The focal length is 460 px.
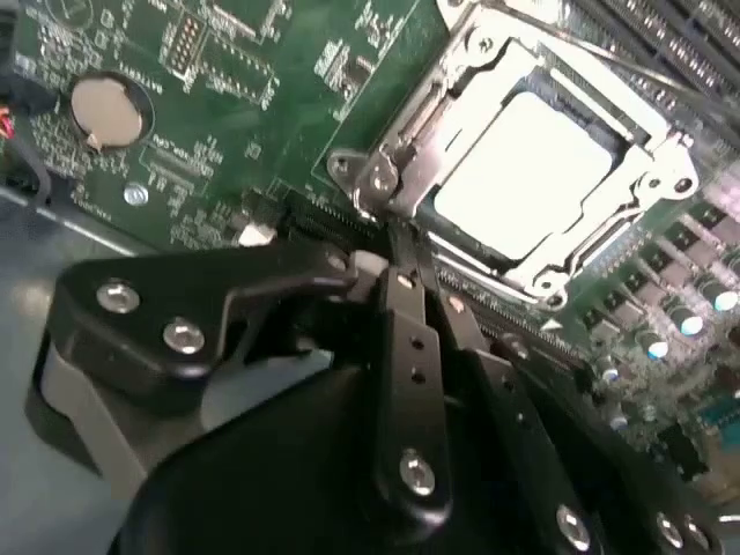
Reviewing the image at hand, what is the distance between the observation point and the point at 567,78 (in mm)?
126

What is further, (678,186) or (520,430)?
(678,186)

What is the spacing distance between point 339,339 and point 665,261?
0.397 feet

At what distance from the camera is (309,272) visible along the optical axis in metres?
0.102

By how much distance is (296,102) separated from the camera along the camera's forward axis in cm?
13.5

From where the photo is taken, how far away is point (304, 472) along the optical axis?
6.3 cm

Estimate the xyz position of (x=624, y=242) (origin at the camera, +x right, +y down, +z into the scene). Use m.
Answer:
(0.089, -0.012, 0.158)

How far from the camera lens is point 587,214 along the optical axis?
145 mm

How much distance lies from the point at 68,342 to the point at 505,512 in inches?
2.74

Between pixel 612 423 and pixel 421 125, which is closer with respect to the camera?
pixel 421 125

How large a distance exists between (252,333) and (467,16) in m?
0.096

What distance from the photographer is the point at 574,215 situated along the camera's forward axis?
0.145 metres

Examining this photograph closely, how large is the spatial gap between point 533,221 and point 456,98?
0.047 m

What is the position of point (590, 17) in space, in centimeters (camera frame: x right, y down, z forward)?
(5.9, -6.8, 11.9)

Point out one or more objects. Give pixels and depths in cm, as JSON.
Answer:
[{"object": "thin silvery cpu cover", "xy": [463, 81], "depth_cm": 12.5}, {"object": "small pale silvery cpu", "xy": [526, 162], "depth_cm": 13.5}]

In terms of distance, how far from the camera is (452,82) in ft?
0.410

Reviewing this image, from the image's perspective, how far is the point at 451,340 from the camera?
0.108 meters

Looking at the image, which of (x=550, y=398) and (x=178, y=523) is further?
(x=550, y=398)
